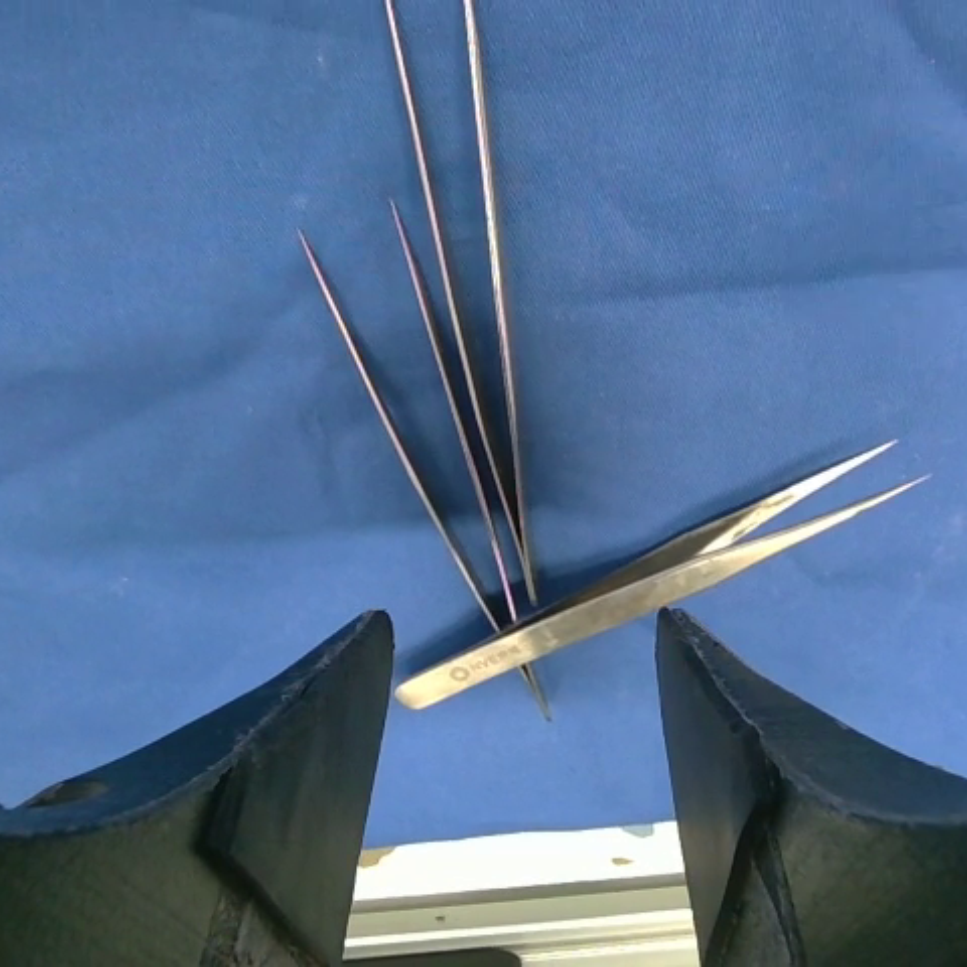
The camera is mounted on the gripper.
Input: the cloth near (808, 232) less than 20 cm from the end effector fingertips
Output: Yes
